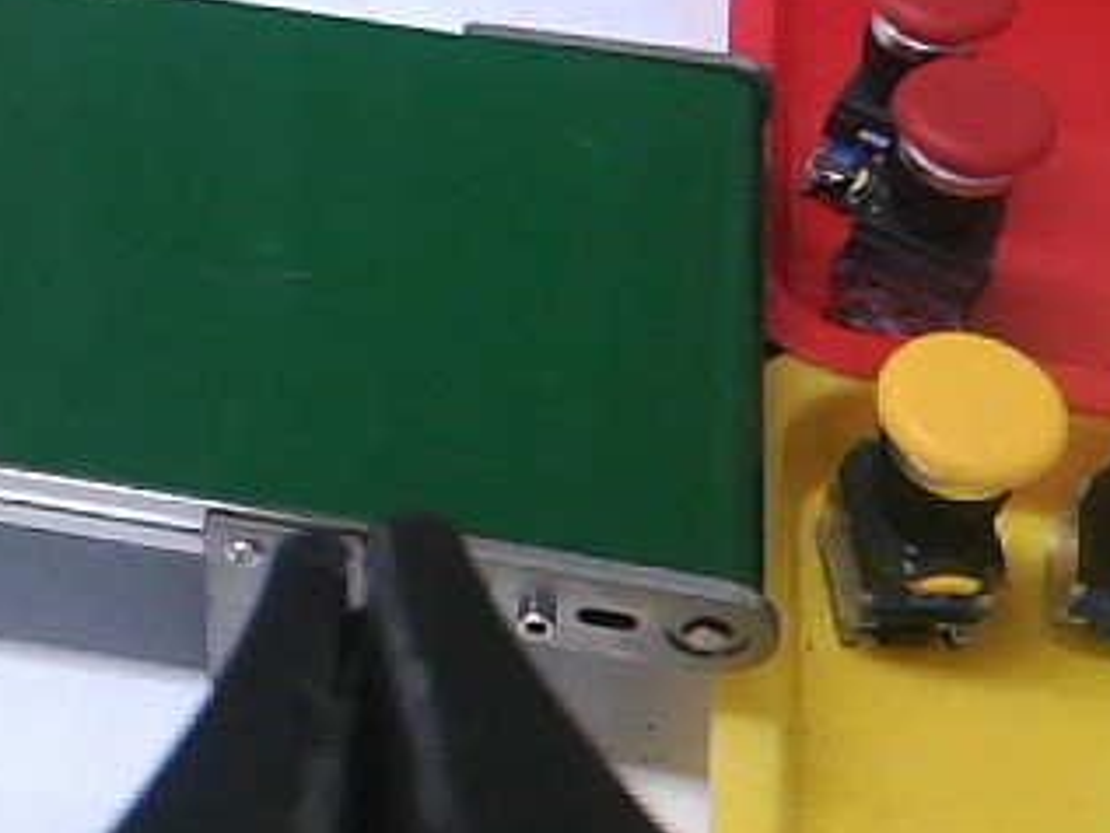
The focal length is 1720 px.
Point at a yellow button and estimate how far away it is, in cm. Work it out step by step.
Pixel: (971, 407)
Edge pixels: (934, 337), (1010, 487)
Size in the image = sqrt((1010 - 934)^2 + (487 - 337)^2) = 168 px
Real size ≈ 3.5 cm
Distance = focal length * real size / size in the image = 1720 * 3.5 / 168 = 35.8 cm
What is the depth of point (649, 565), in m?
0.335
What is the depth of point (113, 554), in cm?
39.0
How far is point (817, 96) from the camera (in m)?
0.526
